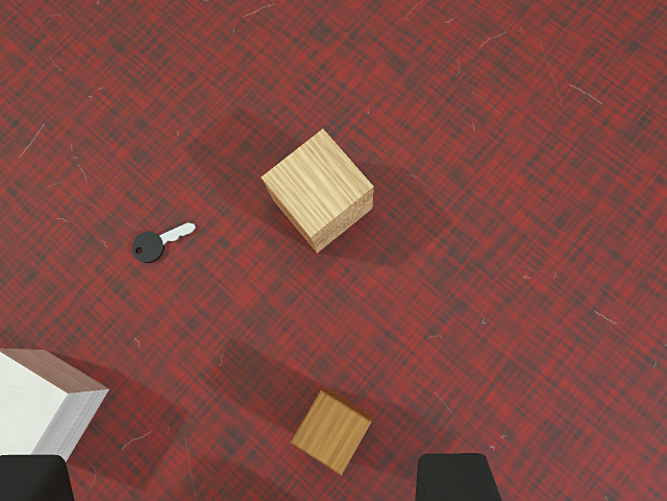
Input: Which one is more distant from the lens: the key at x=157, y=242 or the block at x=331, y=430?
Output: key
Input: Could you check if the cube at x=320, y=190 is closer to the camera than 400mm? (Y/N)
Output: Y
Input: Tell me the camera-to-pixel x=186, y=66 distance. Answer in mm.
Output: 357
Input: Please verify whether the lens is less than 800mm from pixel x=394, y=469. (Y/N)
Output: Y
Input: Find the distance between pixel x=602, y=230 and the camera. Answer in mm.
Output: 323
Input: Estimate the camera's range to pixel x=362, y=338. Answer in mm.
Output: 317
